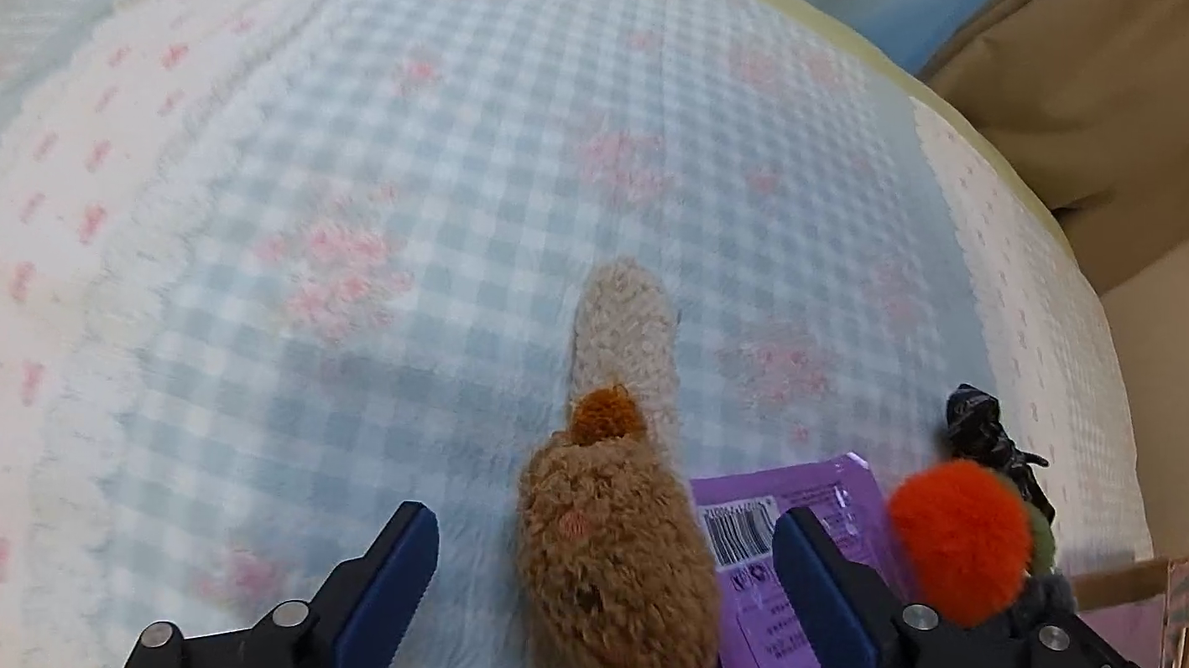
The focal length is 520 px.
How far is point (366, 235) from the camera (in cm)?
14.8
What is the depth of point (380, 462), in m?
0.13
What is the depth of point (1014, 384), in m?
0.29
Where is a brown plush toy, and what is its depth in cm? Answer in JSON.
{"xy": [614, 561], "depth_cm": 10.4}
